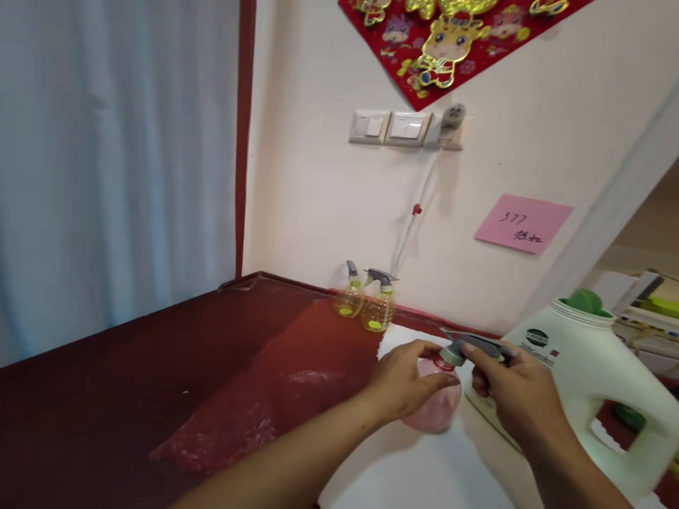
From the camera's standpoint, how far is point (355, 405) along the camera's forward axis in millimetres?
238

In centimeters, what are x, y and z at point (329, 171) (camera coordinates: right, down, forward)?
(-2.5, -28.0, 57.2)

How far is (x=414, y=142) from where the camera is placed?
48.5 centimetres

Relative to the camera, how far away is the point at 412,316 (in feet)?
1.998

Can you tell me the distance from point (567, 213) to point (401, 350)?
1.676 ft

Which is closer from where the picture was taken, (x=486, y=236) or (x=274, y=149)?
(x=486, y=236)

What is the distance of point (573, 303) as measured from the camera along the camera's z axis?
274 millimetres

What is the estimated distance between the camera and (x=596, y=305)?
264 mm

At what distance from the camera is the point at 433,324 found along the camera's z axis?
0.576 m

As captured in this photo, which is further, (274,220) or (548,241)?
(274,220)

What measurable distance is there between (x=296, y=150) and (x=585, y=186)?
64.5cm

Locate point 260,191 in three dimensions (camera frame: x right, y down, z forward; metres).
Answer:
(-0.230, -0.244, 0.660)

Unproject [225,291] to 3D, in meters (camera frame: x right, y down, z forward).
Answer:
(-0.315, 0.136, 0.634)

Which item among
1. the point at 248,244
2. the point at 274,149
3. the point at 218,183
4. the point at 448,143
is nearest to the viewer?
the point at 448,143

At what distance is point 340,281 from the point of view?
2.222ft

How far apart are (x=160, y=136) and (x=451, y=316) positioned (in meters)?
0.789

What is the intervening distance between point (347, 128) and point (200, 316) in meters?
0.661

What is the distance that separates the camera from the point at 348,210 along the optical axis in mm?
588

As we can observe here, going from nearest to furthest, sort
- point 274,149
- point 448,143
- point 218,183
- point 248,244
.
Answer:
point 448,143 → point 218,183 → point 274,149 → point 248,244

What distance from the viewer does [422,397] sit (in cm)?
24.6

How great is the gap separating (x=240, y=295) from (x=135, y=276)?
8.98 inches

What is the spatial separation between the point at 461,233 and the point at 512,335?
0.991 ft

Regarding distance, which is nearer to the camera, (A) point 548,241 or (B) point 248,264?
(A) point 548,241
